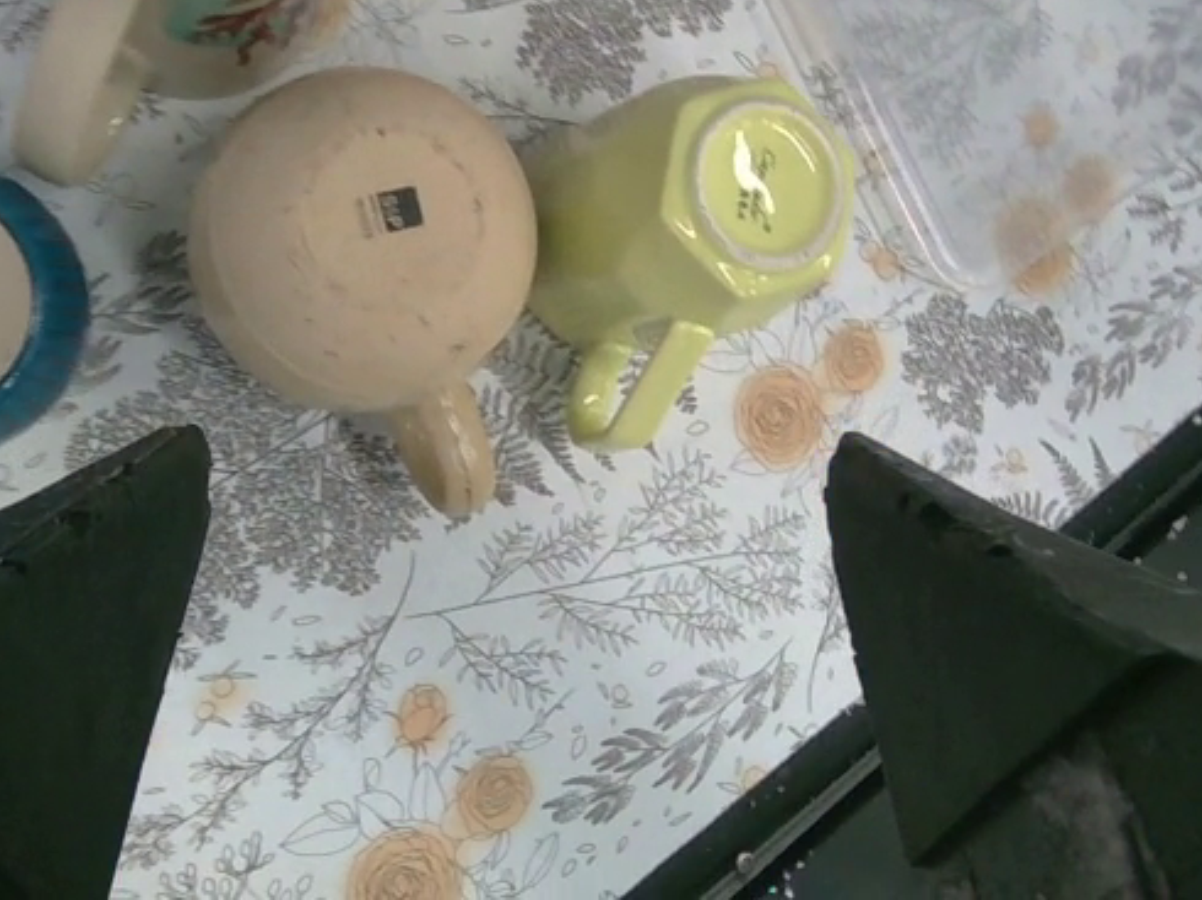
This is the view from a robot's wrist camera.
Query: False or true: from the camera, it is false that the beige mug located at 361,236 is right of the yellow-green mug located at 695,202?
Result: true
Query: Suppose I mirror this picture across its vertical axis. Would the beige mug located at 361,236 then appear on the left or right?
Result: right
